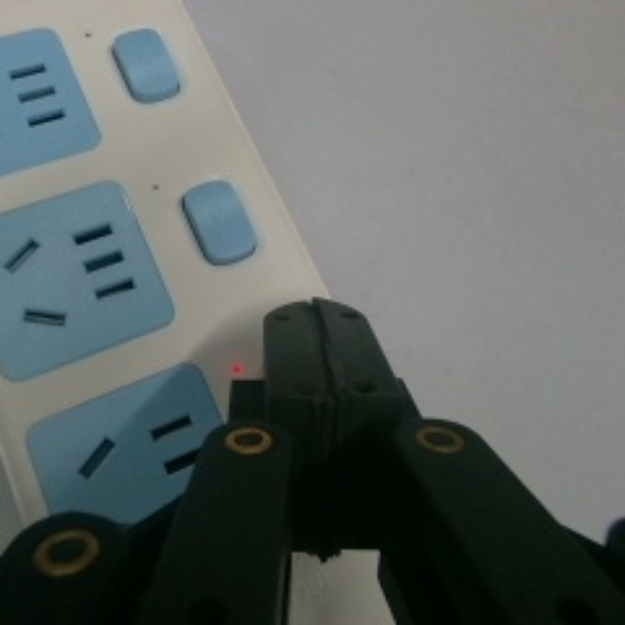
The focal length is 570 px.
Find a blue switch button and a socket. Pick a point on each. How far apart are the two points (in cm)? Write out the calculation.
Blue switch button: pixel (141, 53), depth ~ 13.0 cm
Socket: pixel (69, 287), depth ~ 11.3 cm
Offset across the image ~ 5.6 cm
Depth offset = 13.0 - 11.3 = 1.7 cm
Straight-line distance = sqrt(offset across the image**2 + depth offset**2) = sqrt(5.6**2 + 1.7**2) = 5.9 cm
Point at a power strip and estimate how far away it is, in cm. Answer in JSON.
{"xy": [121, 253], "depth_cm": 11.7}
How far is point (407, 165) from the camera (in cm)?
16.7
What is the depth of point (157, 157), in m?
0.125
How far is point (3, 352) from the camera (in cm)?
10.7
